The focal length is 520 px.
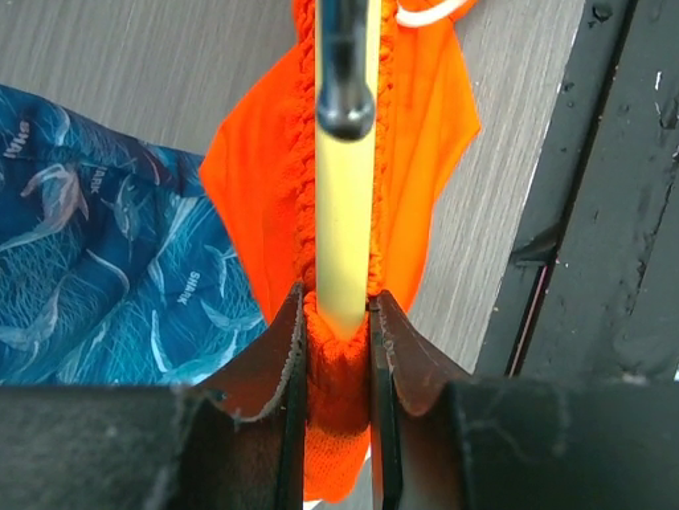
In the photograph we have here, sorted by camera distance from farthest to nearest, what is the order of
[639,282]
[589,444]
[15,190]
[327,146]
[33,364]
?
[639,282] > [33,364] > [15,190] > [327,146] > [589,444]

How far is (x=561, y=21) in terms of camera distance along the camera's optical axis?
1.194 ft

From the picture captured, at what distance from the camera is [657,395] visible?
3.5 cm

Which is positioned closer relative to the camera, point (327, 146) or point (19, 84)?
point (327, 146)

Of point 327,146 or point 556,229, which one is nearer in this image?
point 327,146

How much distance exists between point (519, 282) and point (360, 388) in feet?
0.935

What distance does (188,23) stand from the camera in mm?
399

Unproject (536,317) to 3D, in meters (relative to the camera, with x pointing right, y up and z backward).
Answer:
(0.142, -0.045, -0.371)

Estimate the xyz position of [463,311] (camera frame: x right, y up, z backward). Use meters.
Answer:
(0.090, -0.041, -0.376)

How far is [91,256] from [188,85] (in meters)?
0.162

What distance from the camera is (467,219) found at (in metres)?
0.374

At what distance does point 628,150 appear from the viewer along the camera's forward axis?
35.9 centimetres

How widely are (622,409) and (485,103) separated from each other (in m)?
0.369

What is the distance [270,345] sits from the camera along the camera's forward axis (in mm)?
99

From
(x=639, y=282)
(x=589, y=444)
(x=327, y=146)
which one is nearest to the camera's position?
(x=589, y=444)

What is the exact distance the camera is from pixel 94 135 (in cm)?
26.5

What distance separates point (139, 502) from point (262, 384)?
4.9 centimetres

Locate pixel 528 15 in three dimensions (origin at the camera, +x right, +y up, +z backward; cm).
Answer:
(13.8, 17.5, -36.6)

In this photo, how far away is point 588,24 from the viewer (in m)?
0.373

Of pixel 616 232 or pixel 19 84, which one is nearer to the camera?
pixel 616 232

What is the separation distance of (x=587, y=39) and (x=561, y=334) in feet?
0.722

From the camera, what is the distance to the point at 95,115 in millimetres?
411

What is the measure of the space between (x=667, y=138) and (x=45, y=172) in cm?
38.8
